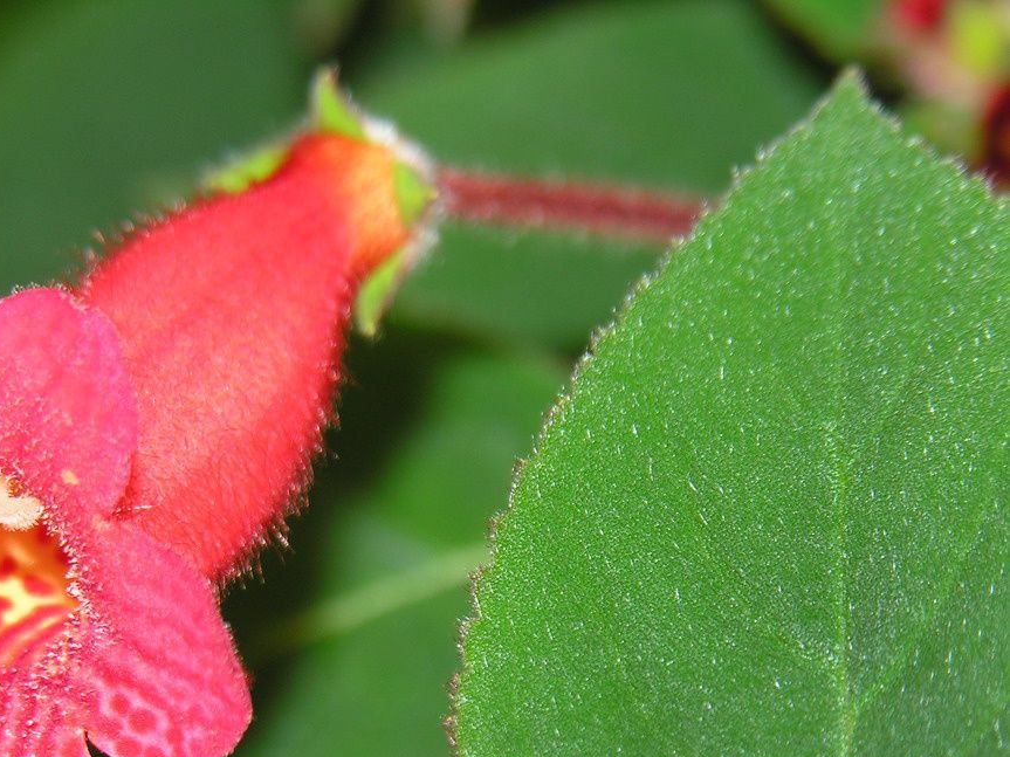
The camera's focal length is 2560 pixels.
Q1. distance from camera to the reddish flower stem at x=569, y=206, in centimeters? Digits only.
A1. 10.2

Q2. depth of the hairy flower tube at x=52, y=511
(in centimeters) Digits only.
A2. 8.1

Q3. I'd like to know the distance between the reddish flower stem at x=569, y=206 and the hairy flower tube at x=52, y=511. (in centimeters) Digits only.
A3. 3.1

